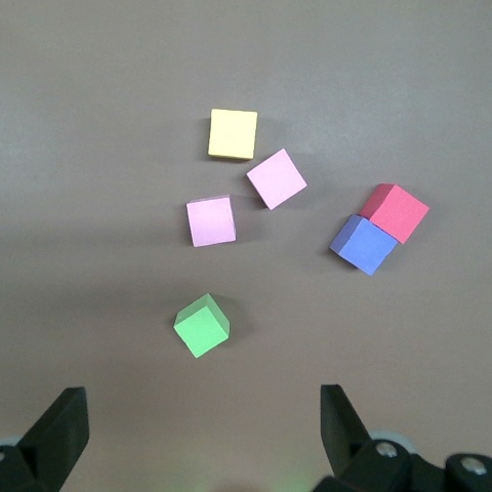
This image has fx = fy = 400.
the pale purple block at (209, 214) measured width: 0.060 m
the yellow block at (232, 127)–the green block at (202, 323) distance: 0.279 m
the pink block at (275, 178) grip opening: 0.059 m
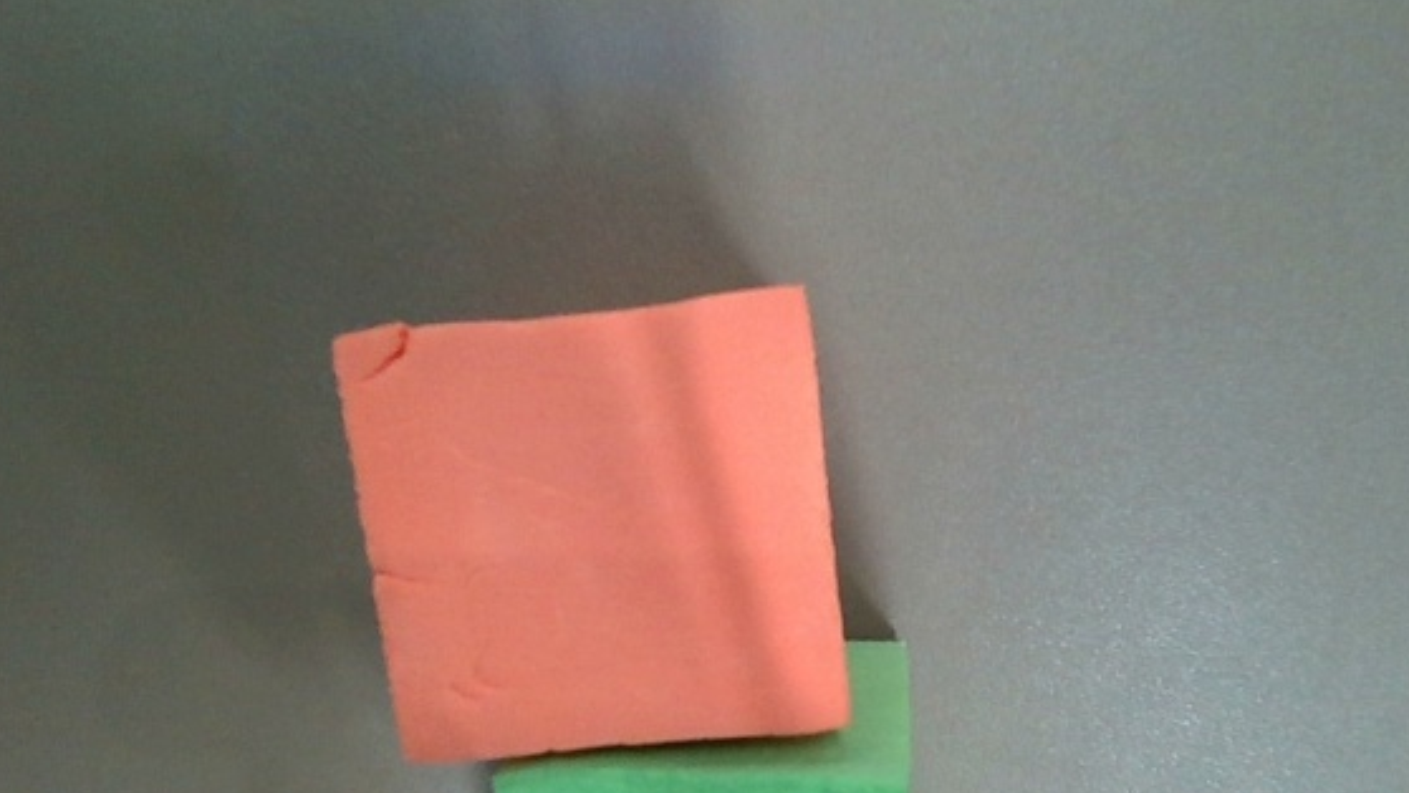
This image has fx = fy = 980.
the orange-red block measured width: 0.060 m
